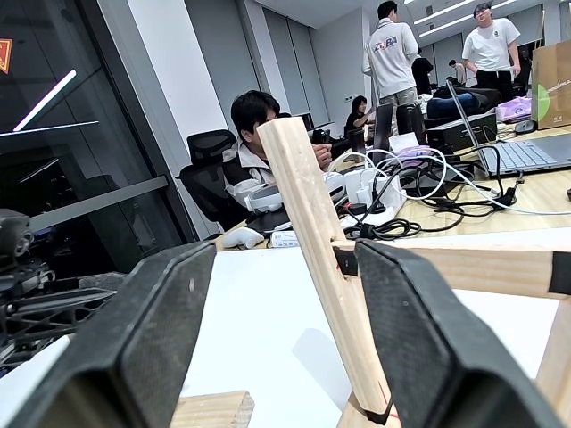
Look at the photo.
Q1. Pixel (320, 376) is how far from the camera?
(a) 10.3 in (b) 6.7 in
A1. a

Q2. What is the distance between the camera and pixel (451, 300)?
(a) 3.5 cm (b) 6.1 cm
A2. b

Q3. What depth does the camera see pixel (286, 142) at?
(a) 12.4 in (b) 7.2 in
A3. b

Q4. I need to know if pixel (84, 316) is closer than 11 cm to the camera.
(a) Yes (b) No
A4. b

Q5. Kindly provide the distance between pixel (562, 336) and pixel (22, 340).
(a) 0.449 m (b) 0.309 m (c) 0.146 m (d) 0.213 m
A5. b

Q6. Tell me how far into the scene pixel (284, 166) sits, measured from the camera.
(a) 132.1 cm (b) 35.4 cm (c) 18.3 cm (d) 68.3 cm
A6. c

